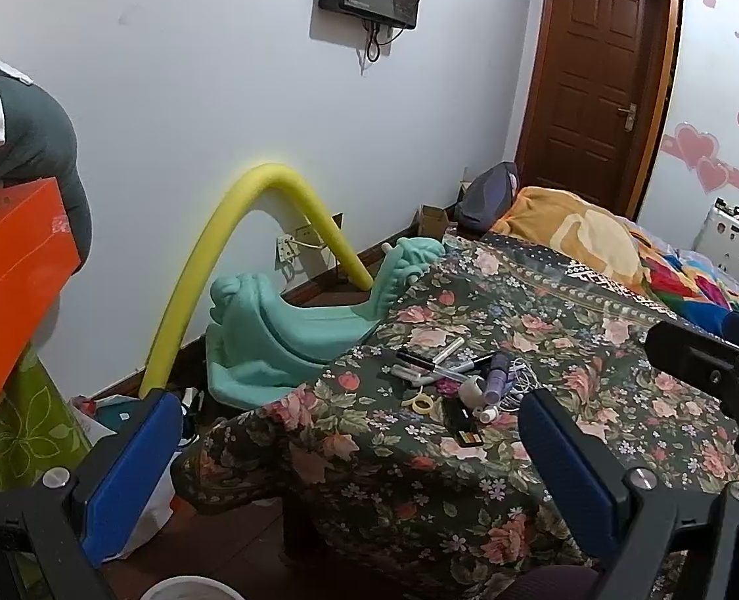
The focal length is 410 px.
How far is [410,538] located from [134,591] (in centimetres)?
59.5

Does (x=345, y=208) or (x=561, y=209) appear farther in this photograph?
(x=345, y=208)

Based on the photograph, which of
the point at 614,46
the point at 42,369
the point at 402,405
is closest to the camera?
the point at 42,369

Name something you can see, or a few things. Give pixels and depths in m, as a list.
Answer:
- yellow foam tube (216, 232): 0.895 m
- teal plastic toy (283, 321): 0.884 m

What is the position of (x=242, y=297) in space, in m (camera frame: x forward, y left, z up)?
(0.819, 0.266, 0.005)

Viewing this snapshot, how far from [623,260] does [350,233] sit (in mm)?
985

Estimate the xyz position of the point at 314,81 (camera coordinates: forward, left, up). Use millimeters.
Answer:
(988, 147, 602)

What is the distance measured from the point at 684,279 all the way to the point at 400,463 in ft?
3.564

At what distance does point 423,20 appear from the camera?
1265 millimetres

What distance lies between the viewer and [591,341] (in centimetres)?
59.7

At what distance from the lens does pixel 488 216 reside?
6.756 ft

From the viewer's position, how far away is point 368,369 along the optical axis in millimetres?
474

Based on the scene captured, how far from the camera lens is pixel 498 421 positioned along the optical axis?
1.376 feet

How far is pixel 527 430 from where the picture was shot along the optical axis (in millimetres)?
108

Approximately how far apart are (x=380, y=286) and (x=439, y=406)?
564mm

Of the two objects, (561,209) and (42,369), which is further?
(561,209)

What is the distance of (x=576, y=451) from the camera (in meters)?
0.084

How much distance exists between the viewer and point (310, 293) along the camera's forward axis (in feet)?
4.554
